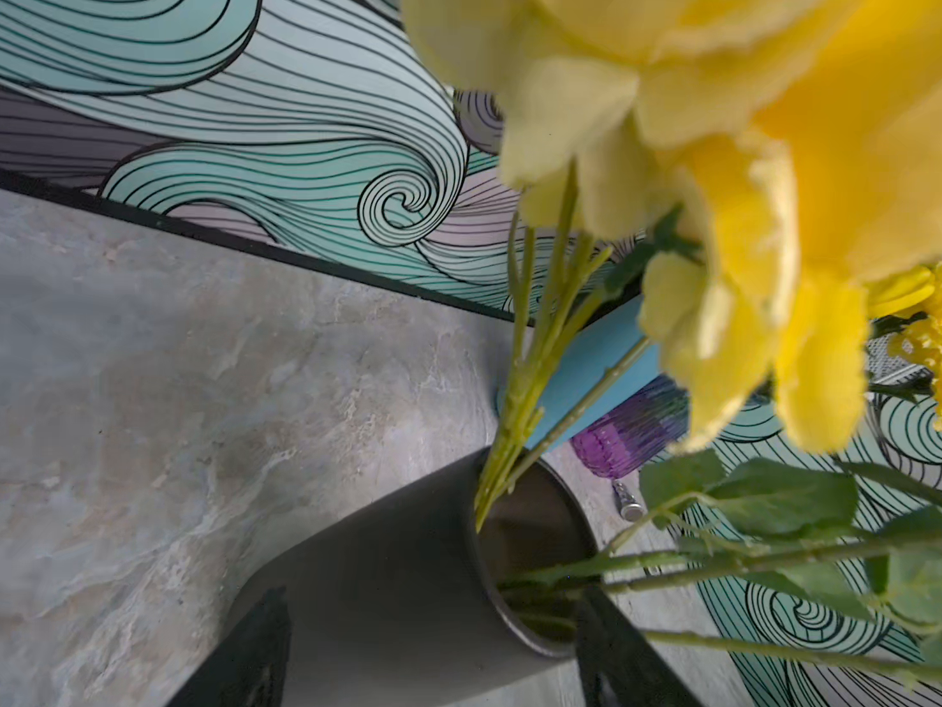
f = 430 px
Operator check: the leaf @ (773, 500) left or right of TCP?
Right.
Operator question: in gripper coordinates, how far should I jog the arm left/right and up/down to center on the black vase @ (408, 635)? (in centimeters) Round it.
1 cm left and 7 cm down.
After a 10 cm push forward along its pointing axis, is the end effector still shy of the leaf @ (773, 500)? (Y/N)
N.
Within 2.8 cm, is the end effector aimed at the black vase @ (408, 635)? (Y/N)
N.
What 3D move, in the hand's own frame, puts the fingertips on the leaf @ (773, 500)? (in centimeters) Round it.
13 cm right, 3 cm down and 6 cm forward.
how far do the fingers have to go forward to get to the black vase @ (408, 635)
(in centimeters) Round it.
3 cm.
